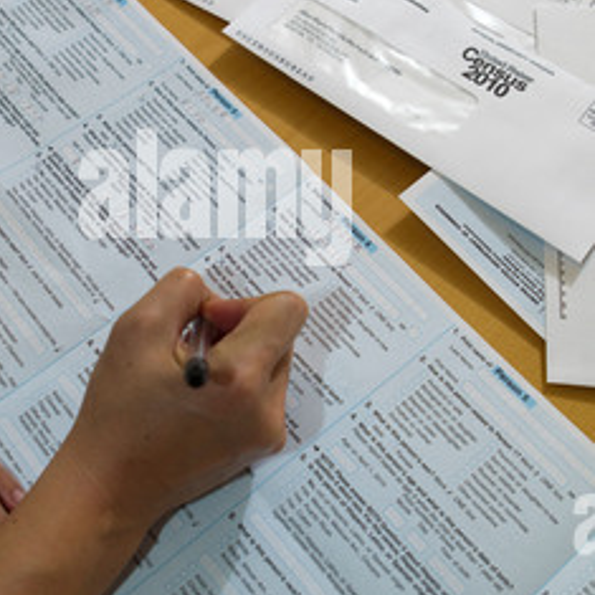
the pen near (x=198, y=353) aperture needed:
1.0 centimetres
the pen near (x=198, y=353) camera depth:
57.4 centimetres
